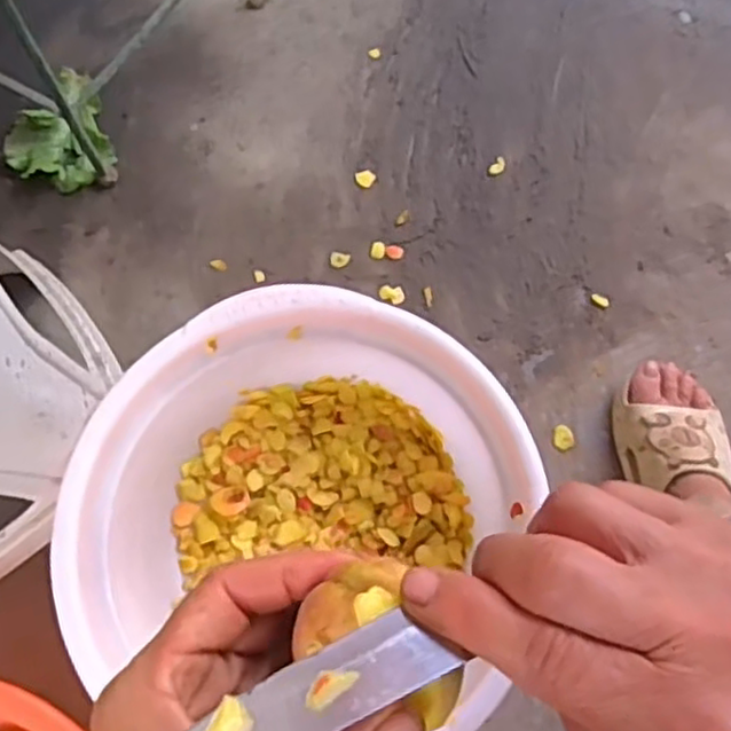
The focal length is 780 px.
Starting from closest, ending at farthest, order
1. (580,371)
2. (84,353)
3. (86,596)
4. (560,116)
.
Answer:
(86,596) → (84,353) → (580,371) → (560,116)

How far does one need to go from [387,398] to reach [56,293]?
312 mm

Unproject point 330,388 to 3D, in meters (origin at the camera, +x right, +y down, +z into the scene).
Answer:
(-0.032, 0.021, 0.744)

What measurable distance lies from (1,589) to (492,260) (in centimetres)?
54.8

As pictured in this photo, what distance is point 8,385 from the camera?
531 millimetres

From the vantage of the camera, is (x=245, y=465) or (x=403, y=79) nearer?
(x=245, y=465)

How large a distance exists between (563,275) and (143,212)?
0.449 m

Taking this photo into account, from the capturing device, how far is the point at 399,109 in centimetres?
86.6

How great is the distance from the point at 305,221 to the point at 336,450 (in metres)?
0.253

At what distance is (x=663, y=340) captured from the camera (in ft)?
2.597

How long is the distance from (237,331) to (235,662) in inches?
16.35

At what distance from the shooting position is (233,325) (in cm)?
66.0

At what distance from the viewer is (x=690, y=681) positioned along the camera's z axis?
199 mm

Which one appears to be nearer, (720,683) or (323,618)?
(720,683)

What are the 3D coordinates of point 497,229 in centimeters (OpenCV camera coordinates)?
(14.3, -14.7, 82.7)

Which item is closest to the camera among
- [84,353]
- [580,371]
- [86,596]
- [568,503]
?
[568,503]

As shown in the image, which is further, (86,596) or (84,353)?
(84,353)

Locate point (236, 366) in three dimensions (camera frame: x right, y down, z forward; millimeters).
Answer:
(-121, 0, 744)

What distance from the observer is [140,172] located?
839 millimetres

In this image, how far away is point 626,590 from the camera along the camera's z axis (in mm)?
210

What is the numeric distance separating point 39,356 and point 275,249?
306 millimetres

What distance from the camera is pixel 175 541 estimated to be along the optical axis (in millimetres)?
728

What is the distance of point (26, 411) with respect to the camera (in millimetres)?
553
